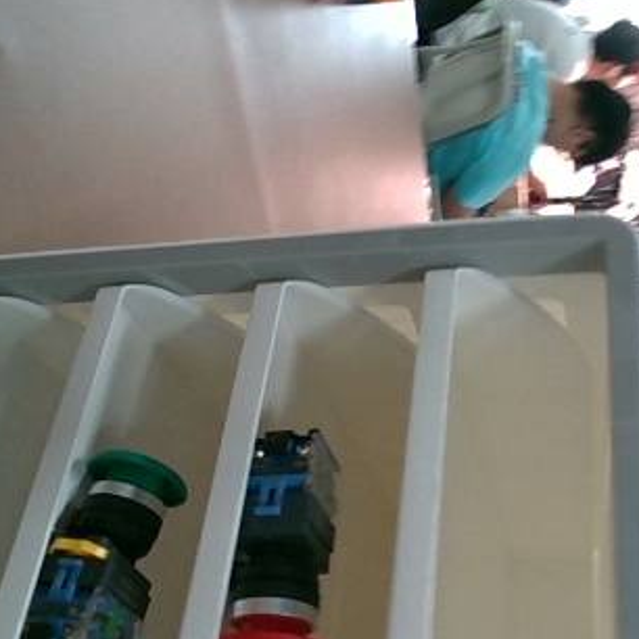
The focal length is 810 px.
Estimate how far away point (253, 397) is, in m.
0.289
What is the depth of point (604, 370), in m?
0.284
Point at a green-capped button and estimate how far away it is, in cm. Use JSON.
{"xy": [101, 564], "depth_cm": 27.0}
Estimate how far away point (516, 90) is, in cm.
224.5
